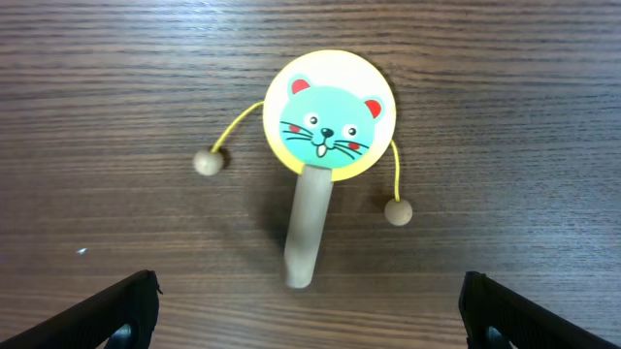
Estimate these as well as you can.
8cm of clearance, enough for the yellow disc seen at column 328, row 108? (Y/N) Y
How far off is the yellow disc seen at column 328, row 108 from whoever took this picture? I need it in centimeters. Just the number. 11.9
